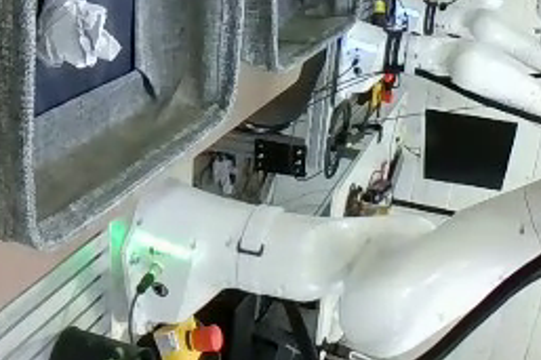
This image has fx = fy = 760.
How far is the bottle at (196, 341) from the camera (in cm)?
109.9
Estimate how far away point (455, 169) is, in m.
3.08
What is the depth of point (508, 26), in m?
2.05
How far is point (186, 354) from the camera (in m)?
1.05
